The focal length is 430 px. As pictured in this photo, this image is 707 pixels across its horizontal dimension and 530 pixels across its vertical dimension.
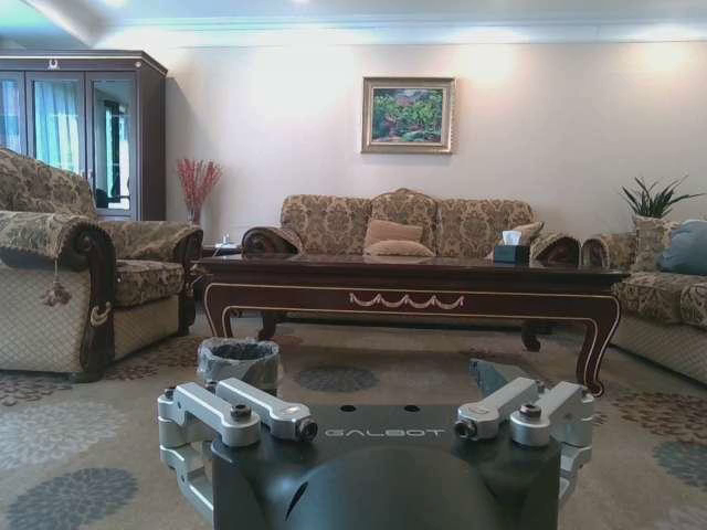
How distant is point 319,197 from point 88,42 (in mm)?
2590

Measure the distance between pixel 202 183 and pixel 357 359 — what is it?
246.0 cm

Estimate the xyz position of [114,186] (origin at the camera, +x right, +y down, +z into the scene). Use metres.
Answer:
(-2.010, -0.708, 3.696)

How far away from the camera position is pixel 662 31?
3.574m

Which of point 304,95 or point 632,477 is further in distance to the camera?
point 304,95

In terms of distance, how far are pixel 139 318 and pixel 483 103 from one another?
3.191 m

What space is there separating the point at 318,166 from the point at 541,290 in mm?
2602

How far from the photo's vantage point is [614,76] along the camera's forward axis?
361.3 centimetres

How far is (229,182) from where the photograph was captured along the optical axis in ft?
12.941

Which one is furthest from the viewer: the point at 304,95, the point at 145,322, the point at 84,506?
the point at 304,95

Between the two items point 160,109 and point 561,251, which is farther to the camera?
point 160,109

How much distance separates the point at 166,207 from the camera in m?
3.987

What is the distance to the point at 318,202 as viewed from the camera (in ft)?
11.835

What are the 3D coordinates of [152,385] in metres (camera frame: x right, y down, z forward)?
(-0.782, 0.473, 1.725)

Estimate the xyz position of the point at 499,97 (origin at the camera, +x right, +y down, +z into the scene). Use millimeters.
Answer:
(1305, -1469, 3700)

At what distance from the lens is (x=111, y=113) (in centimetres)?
363.2

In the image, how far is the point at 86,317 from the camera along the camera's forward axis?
5.595ft

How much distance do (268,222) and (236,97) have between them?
1164mm

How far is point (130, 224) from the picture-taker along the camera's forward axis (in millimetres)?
2496

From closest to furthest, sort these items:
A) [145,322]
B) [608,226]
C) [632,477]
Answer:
[632,477] < [145,322] < [608,226]

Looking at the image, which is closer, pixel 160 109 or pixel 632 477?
pixel 632 477

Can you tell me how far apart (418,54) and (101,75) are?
8.749 ft

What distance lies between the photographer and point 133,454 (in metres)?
1.188
